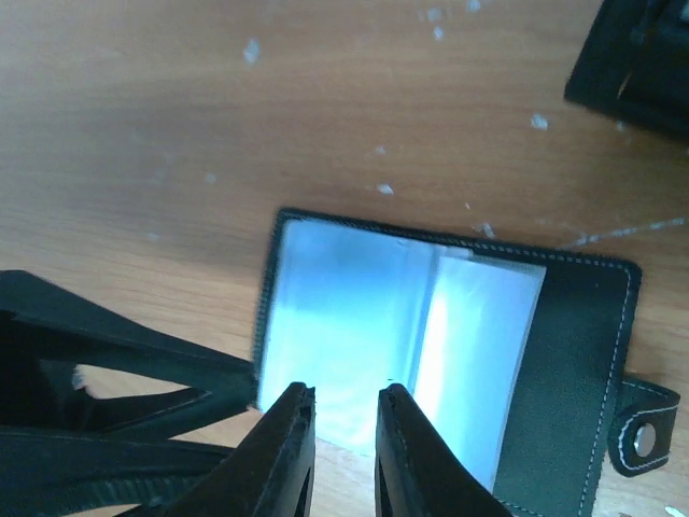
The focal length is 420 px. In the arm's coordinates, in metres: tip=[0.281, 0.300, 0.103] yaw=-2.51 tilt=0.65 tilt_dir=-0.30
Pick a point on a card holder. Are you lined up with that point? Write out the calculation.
Card holder: at (577, 408)
Where the gripper would land if lowered straight down: (438, 339)
Offset right in the picture ≈ 0.051 m
Offset up in the picture ≈ -0.023 m
Picture right, in the arm's axes = (cos(yaw), sin(yaw)) = (cos(-2.51), sin(-2.51)) = (-0.807, -0.590)
Picture up, in the arm's axes = (-sin(yaw), cos(yaw)) = (0.590, -0.807)
Move = offset right × picture right + offset up × picture up = 0.051 × (-0.807, -0.590) + (-0.023) × (0.590, -0.807) = (-0.055, -0.012) m
Goal = tip + move = (0.281, 0.300) + (-0.055, -0.012) = (0.226, 0.288) m
Distance to move = √((-0.055)² + (-0.012)²) = 0.056 m
Lined up (within 0.02 m)? 0.056 ≥ 0.02, so no
